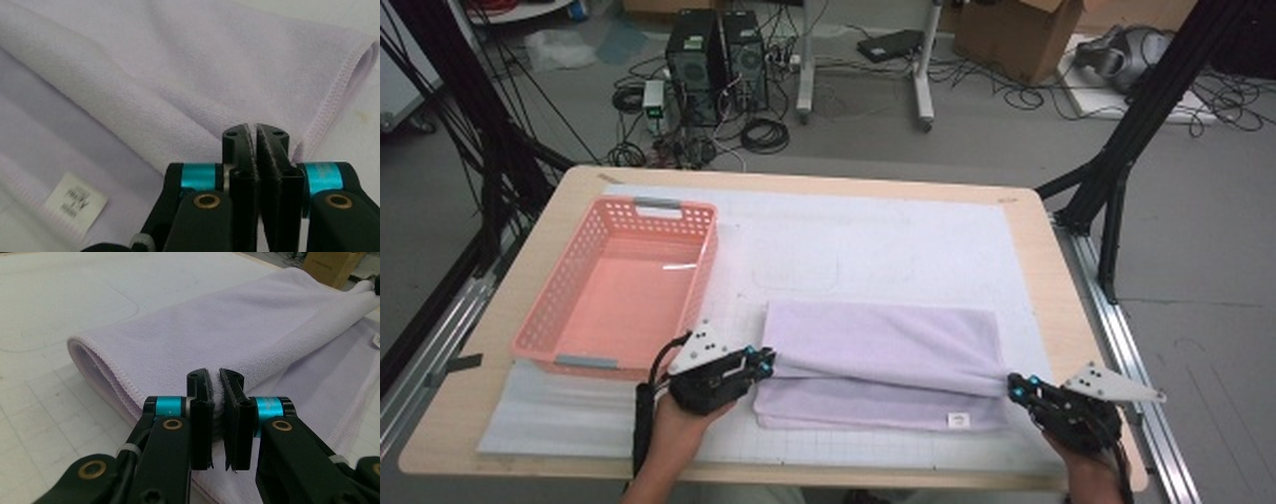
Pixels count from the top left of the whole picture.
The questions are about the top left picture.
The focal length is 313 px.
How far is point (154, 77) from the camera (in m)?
0.179
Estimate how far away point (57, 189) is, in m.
0.161
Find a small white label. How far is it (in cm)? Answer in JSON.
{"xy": [72, 198], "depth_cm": 15.7}
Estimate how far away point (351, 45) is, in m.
0.168
